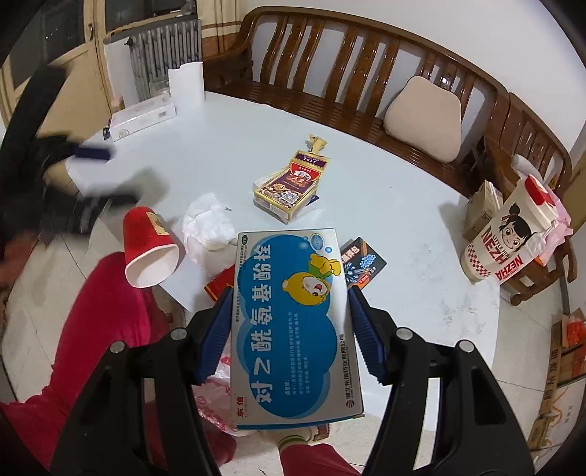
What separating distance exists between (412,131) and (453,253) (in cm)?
84.4

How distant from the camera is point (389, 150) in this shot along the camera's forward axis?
91.2cm

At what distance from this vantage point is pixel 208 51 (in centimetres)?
98.0

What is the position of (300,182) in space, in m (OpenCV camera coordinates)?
(0.010, -0.075, 0.314)

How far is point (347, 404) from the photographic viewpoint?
0.077 m

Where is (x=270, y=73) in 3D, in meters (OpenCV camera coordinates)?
(-0.150, -1.066, 1.204)

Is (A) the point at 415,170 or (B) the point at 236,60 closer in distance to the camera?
(A) the point at 415,170

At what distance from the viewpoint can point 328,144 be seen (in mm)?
451

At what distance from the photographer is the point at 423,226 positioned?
0.345 meters

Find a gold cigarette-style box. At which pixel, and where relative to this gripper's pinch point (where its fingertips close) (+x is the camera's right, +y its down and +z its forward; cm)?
(289, 186), offset (-0.6, -10.2, 17.5)

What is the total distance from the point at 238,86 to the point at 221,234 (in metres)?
1.412

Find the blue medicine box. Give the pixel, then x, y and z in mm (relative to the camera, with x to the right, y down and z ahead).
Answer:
(293,322), at (0, 42, 103)

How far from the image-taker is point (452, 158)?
2.864 feet

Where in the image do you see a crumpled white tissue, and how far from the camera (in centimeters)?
[207, 223], 26.9 centimeters

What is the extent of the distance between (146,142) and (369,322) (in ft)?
1.831

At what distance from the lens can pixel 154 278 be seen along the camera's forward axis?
243 millimetres

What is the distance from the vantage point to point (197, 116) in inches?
19.05

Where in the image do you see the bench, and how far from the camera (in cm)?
[366,126], 102.4 cm

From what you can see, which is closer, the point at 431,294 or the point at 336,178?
the point at 431,294

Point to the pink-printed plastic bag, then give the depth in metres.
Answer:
(216, 399), 0.467 metres

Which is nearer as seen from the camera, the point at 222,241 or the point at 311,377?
the point at 311,377

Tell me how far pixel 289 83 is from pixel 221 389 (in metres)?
1.601

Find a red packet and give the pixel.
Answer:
(219, 283)
